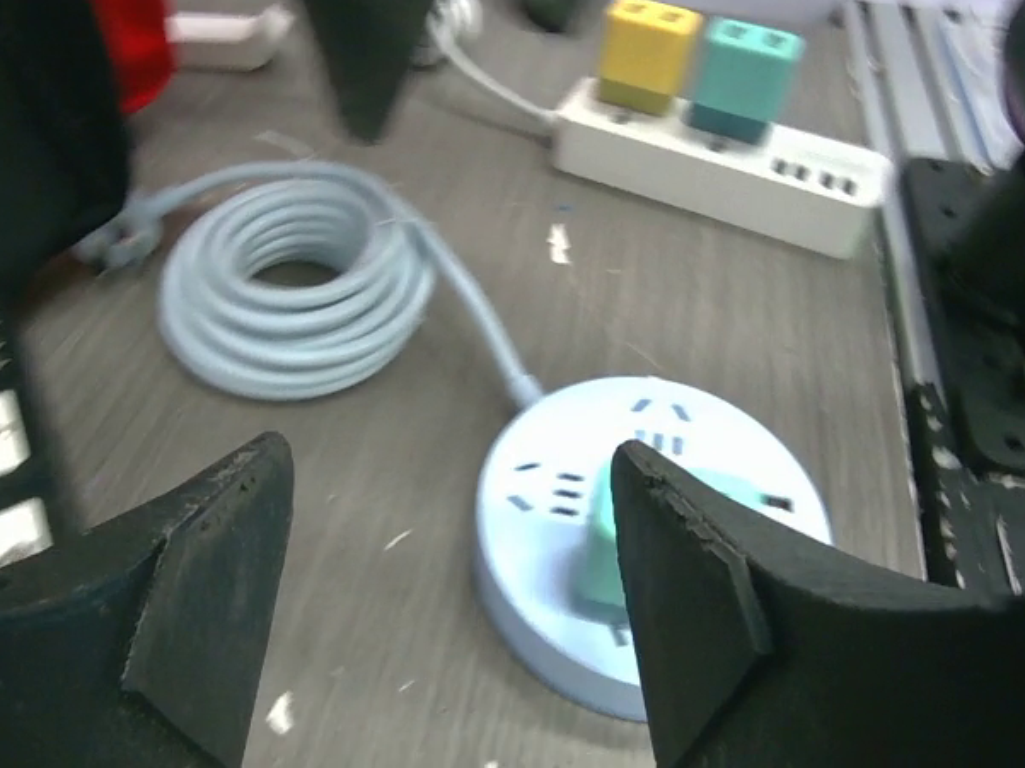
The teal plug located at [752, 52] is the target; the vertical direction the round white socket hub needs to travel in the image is up.
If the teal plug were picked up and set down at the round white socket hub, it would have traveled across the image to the left.
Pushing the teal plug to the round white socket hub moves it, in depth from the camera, closer
